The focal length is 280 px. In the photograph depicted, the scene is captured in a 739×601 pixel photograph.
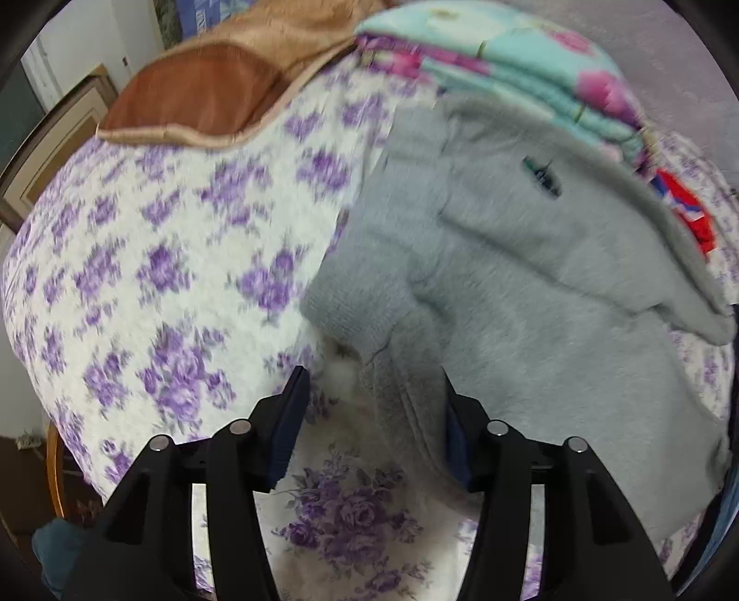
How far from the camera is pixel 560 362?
0.15 metres

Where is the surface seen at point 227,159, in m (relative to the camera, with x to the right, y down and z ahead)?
(-0.137, -0.143, 0.230)

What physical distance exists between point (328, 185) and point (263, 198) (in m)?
0.05

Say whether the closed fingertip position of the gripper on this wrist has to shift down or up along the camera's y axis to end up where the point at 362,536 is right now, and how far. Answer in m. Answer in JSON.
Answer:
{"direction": "down", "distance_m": 0.100}

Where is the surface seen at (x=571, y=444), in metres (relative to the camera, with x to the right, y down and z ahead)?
(0.062, 0.043, 0.063)

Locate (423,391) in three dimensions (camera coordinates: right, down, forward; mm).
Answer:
(22, 34, 107)

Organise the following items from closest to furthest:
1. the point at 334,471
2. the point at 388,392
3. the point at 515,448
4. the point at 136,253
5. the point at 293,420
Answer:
the point at 515,448 → the point at 293,420 → the point at 388,392 → the point at 334,471 → the point at 136,253

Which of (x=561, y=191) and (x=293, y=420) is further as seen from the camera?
(x=561, y=191)

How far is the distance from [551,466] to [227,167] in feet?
1.01

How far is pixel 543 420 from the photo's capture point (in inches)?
5.55

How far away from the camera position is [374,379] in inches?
4.83

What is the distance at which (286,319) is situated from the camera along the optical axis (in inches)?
6.97

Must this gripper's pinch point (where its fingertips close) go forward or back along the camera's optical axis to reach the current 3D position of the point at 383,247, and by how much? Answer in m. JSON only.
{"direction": "forward", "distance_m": 0.027}

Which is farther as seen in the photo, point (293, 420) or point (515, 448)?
point (293, 420)

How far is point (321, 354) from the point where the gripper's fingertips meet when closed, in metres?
0.04

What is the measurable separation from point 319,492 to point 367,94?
0.37m

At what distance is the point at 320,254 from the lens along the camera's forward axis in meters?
0.19

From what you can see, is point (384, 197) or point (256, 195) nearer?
point (384, 197)

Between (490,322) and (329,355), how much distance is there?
0.326 feet

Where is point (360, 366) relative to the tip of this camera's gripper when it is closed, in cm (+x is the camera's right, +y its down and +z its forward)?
(-0.3, 0.2, 3.3)

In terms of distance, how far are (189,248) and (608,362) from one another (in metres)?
0.34

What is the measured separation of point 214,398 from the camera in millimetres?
155

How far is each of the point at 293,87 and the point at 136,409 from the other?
36.3 centimetres

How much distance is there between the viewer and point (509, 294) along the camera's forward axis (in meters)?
0.17

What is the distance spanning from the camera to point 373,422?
0.15m

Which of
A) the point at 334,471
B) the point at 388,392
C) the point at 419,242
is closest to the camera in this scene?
the point at 388,392

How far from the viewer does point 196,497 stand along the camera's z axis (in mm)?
127
